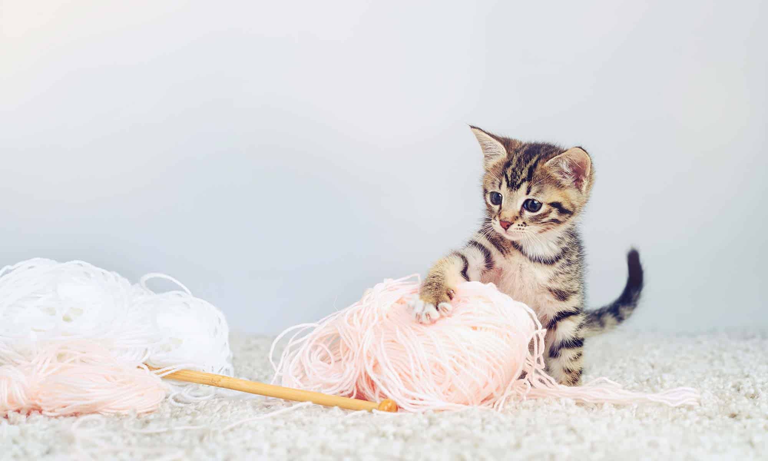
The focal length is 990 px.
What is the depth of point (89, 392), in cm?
66.7
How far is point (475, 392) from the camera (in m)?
0.677
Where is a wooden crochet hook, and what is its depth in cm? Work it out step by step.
Position in the image: (278, 390)
Edge pixels: (146, 365), (395, 408)
Span in the image = √((395 − 146)² + (408 − 365)²) = 253 px
Real span ≈ 16.9 cm
Distance from the camera = focal length × real span ÷ span in the image = 990 × 16.9 ÷ 253 = 66.1 cm
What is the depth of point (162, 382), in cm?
70.3
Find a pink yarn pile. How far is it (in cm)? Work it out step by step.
Position in the image: (436, 355)
Edge pixels: (276, 340), (697, 392)
Span in the image = √((697 − 276)² + (392 − 340)²) = 424 px
Real span ≈ 29.1 cm
Distance from the camera = focal length × real span ÷ span in the image = 990 × 29.1 ÷ 424 = 67.9 cm
